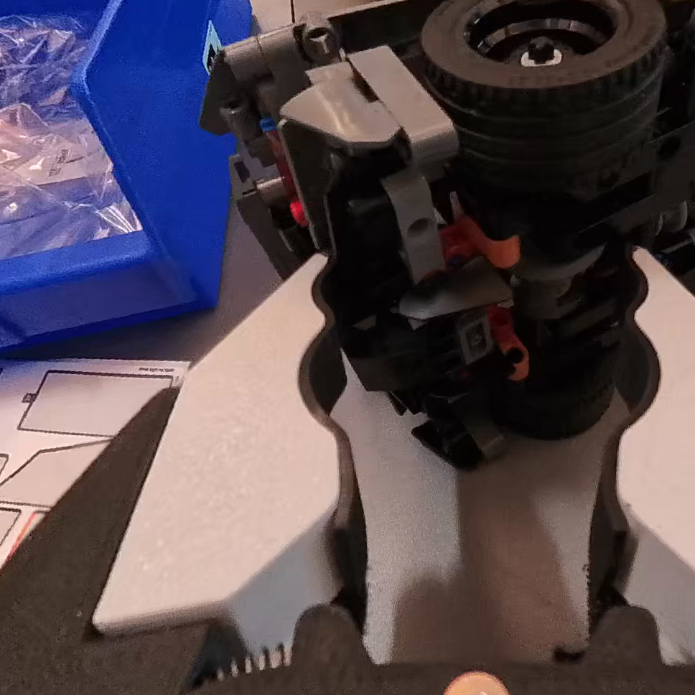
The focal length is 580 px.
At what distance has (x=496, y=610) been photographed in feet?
0.523

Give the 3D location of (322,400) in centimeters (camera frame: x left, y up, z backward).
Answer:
(0.3, -0.9, -10.8)

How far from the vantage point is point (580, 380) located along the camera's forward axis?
15.7 centimetres

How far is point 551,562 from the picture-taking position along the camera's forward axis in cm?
16.0

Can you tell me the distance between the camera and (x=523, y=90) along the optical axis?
8.6 cm

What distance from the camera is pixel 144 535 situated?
0.077 metres

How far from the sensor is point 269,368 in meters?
0.099

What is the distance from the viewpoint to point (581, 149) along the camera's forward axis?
0.092m

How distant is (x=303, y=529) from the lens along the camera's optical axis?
0.073 m

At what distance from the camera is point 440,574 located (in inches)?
6.67
